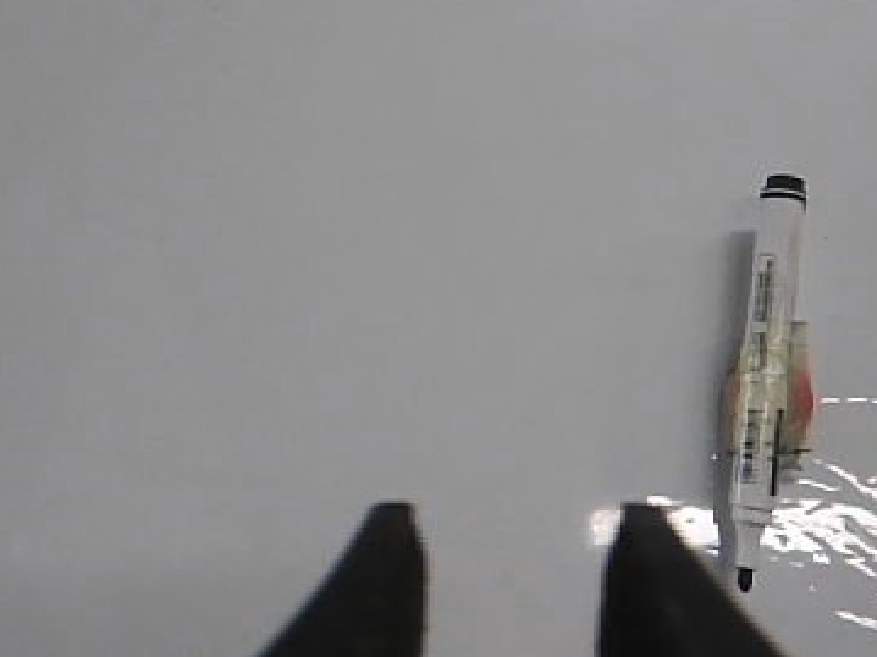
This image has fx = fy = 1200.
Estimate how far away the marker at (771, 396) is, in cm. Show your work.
Real size ≈ 11.9 cm
Endpoints: (764, 532), (784, 173)
Apparent size = √((784 - 764)² + (532 - 173)²) = 360 px
Depth = focal length × real size / apparent size = 1200 × 11.9 / 360 = 39.7 cm
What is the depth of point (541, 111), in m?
0.445
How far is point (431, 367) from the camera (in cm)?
42.0
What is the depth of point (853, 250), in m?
0.433
